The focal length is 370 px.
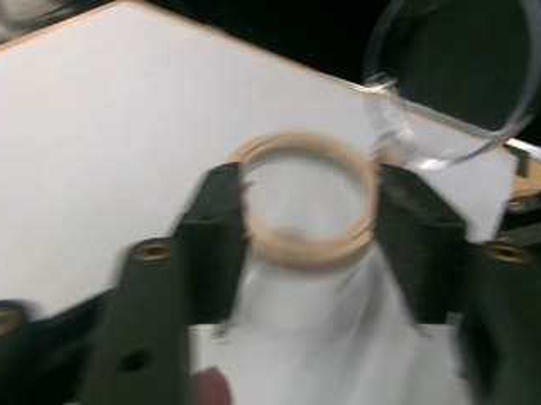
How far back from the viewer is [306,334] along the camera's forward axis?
0.221m

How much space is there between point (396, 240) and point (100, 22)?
0.485m

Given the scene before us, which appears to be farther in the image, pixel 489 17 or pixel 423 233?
pixel 489 17

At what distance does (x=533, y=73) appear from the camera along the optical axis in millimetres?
116

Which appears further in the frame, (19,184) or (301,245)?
(19,184)

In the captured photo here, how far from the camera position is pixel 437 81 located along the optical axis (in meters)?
0.155

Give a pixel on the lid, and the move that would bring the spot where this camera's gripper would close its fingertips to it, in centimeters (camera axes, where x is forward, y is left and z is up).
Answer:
(459, 76), offset (3.8, -6.7, 4.7)

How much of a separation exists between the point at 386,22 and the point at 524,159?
0.293m

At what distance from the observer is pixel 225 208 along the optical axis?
8.4cm

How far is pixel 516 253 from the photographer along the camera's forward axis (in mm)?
71

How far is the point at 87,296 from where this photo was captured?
0.743 feet

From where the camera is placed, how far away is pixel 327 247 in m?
0.150

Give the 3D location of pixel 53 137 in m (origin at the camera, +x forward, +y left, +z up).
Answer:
(0.314, 0.182, 0.055)

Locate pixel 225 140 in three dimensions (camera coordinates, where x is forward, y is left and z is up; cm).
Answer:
(32.7, 3.9, 5.5)

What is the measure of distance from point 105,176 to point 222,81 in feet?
0.534

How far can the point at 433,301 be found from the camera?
0.077m

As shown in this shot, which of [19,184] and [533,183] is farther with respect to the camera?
[533,183]

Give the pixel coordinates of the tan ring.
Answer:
(311, 203)
